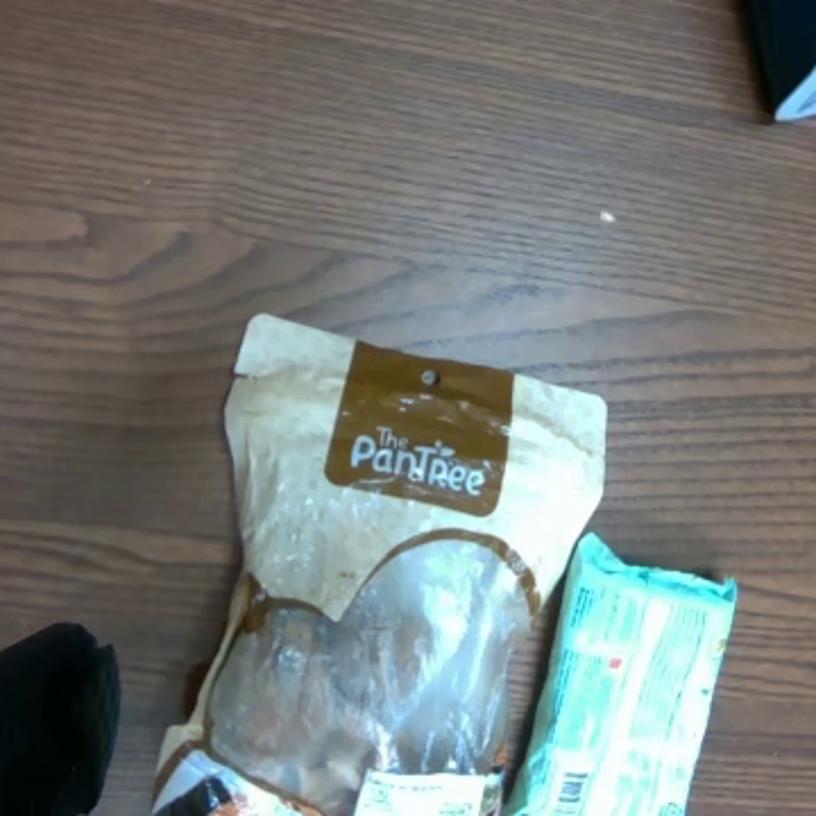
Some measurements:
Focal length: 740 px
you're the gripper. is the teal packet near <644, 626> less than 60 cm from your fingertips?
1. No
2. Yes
2
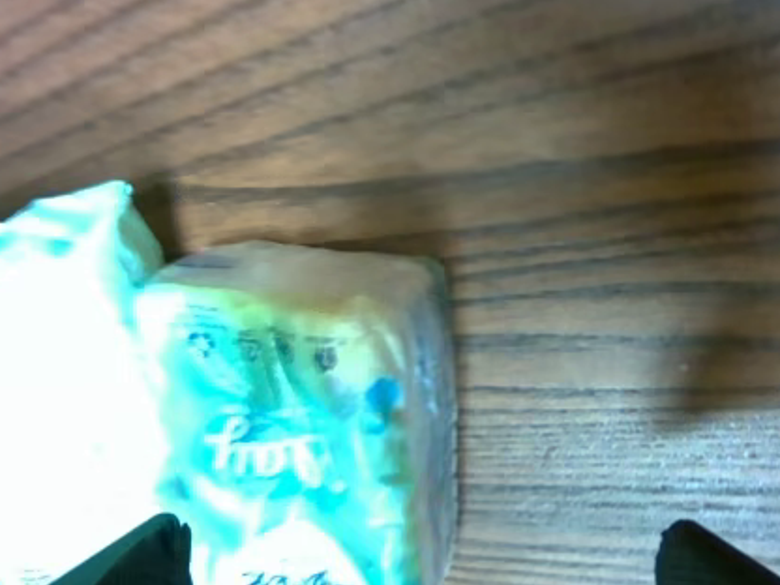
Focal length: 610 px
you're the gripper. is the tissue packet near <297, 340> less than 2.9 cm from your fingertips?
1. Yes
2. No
2
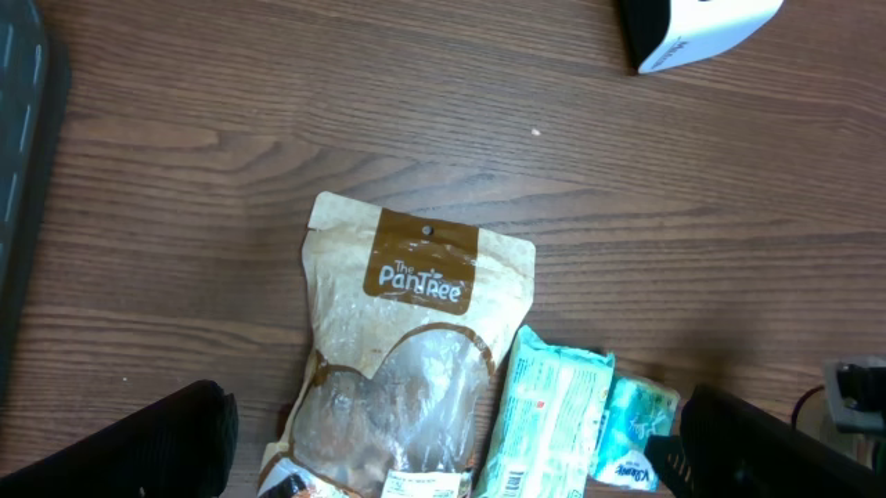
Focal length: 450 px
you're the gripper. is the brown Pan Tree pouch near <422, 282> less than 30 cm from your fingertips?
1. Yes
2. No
1
